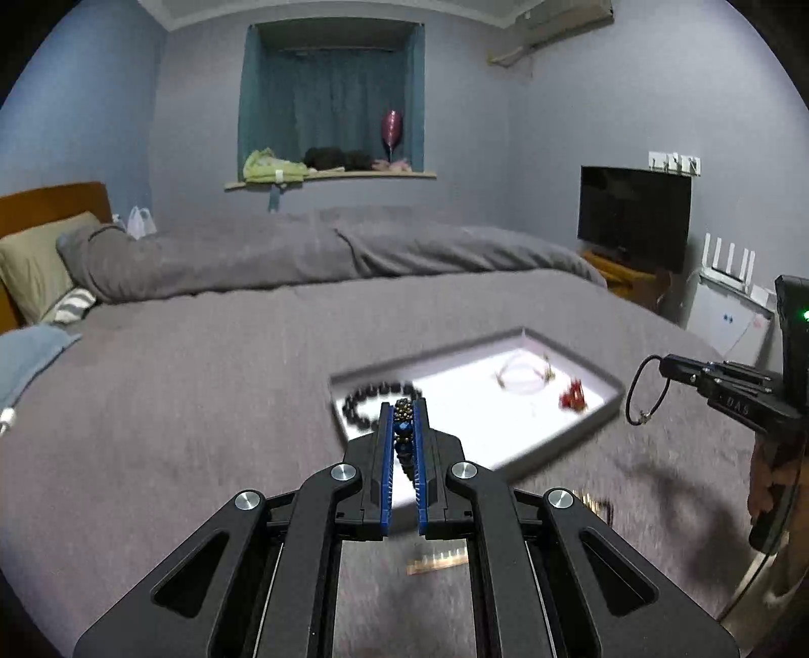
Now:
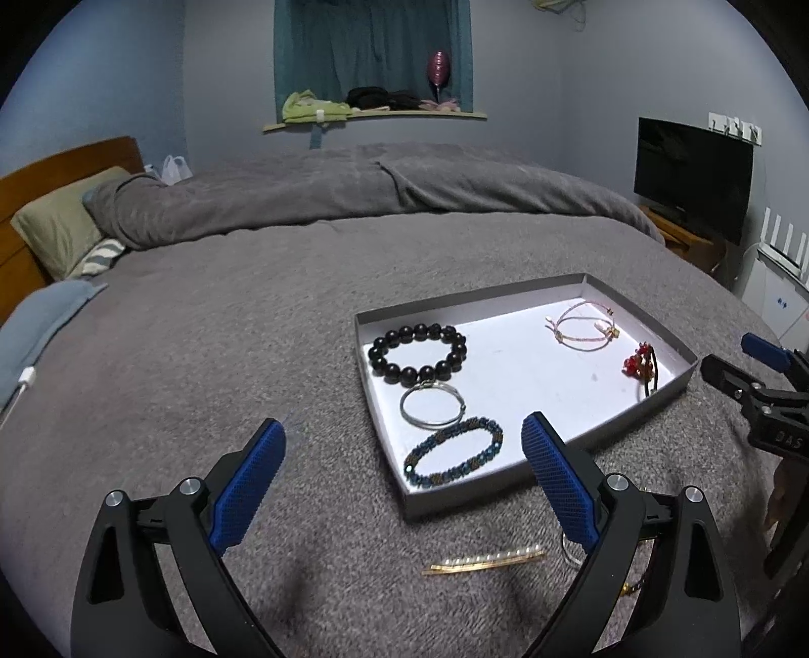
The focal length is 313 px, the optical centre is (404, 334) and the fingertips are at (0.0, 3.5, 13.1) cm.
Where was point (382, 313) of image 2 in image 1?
[350, 374]
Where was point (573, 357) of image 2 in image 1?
[514, 399]
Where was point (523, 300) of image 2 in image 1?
[470, 355]
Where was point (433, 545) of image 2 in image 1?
[413, 550]
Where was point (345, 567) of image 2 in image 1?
[345, 572]
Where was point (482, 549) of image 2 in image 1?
[452, 550]
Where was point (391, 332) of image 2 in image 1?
[358, 390]
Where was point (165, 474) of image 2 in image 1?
[172, 513]
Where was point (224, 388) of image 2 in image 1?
[218, 440]
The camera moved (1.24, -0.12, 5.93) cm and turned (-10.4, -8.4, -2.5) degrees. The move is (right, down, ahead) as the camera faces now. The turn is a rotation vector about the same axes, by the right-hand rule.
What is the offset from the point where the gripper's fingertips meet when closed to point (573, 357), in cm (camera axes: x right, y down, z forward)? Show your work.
Match in image 1: (514, 399)
Lens distortion: too large to triangulate
Estimated depth ≈ 27.0 cm
Right of the camera ≈ 16.3 cm
Down from the camera ≈ 2.2 cm
Offset = (right, down, depth) − fingertips = (16.3, 2.2, 27.0) − (0.0, 3.5, 13.1) = (16.3, -1.3, 13.9) cm
If I closed now, would that point be between the fingertips? no
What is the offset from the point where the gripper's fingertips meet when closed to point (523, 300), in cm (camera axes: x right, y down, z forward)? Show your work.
Match in image 1: (470, 355)
Lens distortion: small
Corrected for the turn = (470, 355) rotated by (10.4, 8.4, 2.5) degrees = (520, 302)
Shift in x = 520 − 523 = -3 px, too small to triangulate
Estimated depth ≈ 33.5 cm
Right of the camera ≈ 13.5 cm
Down from the camera ≈ -3.9 cm
Offset = (right, down, depth) − fingertips = (13.5, -3.9, 33.5) − (0.0, 3.5, 13.1) = (13.5, -7.4, 20.4) cm
If I closed now, would that point be between the fingertips? no
